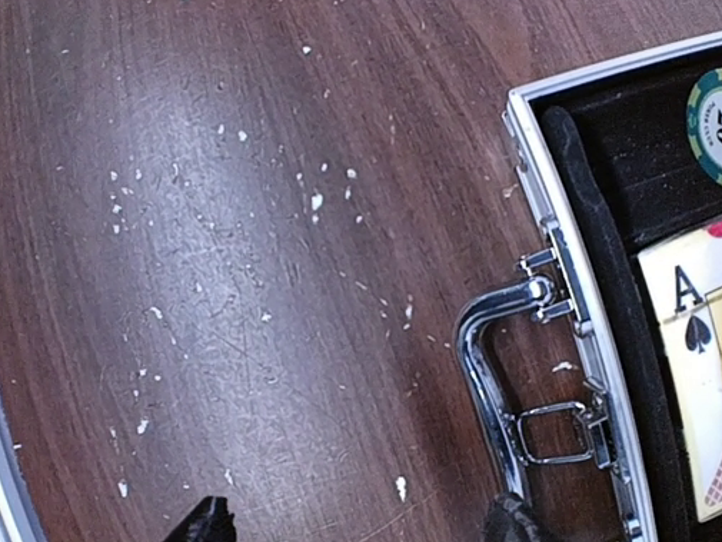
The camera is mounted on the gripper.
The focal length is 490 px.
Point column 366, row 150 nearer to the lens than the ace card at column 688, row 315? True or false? False
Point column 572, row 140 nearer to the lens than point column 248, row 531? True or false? True
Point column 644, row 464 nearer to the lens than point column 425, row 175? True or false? True
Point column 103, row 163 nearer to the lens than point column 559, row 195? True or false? False
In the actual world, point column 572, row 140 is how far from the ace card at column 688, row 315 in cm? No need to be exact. 6
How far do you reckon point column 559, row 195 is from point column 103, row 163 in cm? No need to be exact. 18
